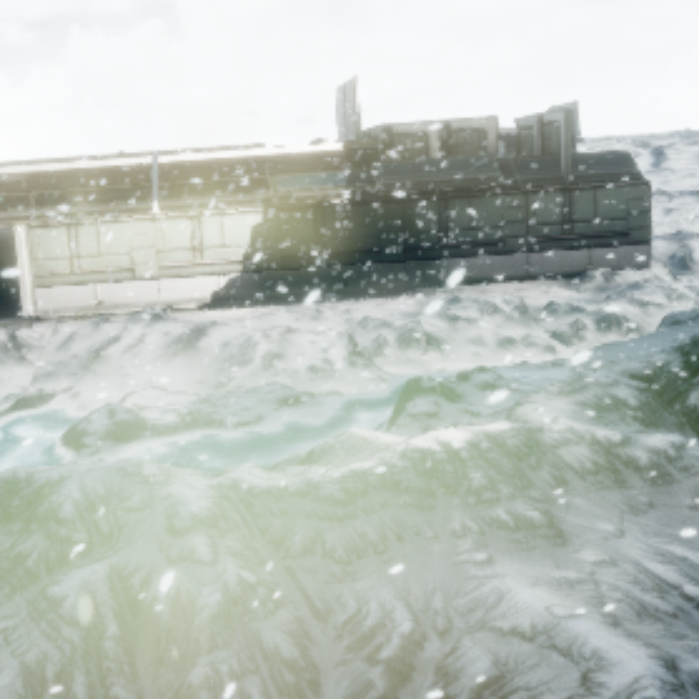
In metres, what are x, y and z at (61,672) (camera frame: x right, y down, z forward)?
(-2.35, 2.62, 6.39)

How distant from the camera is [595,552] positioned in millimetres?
8606

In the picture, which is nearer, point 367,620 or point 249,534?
point 367,620

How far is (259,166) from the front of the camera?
25.0 m

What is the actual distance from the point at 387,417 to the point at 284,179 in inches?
394

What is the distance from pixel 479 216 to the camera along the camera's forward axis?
24228 millimetres

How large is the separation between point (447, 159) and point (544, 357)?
23.9 feet

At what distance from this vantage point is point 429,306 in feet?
68.5

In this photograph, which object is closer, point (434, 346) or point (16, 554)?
point (16, 554)

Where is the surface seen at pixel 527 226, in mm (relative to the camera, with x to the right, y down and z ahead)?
(4947, -3656, 24576)

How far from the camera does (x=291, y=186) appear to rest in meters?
23.7

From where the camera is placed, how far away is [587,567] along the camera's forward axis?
8.31m

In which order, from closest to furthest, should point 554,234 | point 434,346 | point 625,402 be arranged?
point 625,402 < point 434,346 < point 554,234

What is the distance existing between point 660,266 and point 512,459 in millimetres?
17987

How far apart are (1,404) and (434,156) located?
15.4 meters

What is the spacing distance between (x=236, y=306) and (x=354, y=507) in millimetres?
15484

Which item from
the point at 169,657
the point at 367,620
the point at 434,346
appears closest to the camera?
the point at 169,657

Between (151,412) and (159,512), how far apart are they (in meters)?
7.79

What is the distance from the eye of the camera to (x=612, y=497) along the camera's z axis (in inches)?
383

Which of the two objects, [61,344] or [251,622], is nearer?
[251,622]

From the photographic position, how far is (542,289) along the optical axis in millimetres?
24887

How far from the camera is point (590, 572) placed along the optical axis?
825 cm

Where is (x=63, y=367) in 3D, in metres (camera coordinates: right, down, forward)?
(-6.98, 0.43, 18.70)
